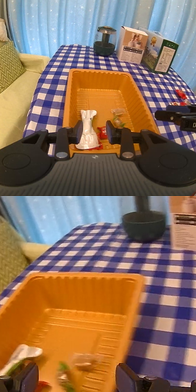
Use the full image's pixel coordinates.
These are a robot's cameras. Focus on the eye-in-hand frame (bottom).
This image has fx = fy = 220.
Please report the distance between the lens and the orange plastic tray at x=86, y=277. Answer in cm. About 36.8 centimetres.
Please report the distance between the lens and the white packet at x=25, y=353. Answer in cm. About 30.9 centimetres.
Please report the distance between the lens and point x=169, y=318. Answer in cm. About 34.5 centimetres.
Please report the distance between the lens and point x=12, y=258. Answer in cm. About 118.7 centimetres.
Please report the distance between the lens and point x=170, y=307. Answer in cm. About 36.3 centimetres.
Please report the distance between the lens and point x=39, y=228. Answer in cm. About 130.0 centimetres.
